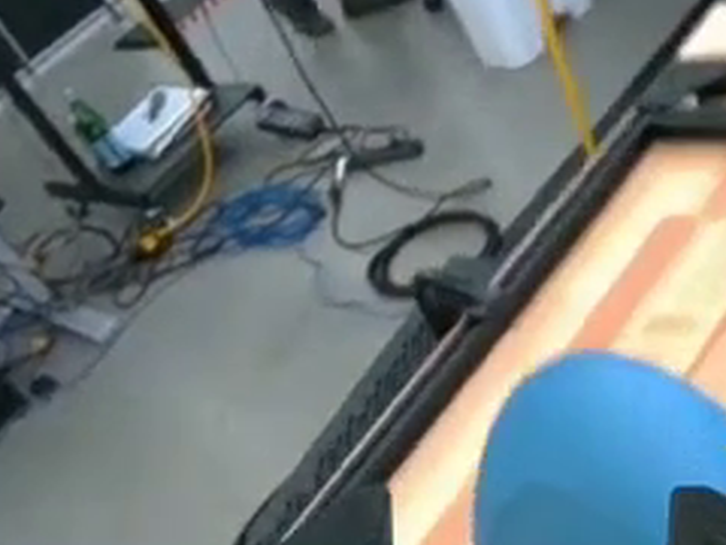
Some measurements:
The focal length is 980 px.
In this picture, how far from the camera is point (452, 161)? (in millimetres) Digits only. 2734
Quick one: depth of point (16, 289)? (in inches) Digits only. 120
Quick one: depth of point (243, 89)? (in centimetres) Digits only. 351
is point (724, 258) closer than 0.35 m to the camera No
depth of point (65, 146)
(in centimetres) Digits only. 327
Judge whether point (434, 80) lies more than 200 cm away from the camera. Yes
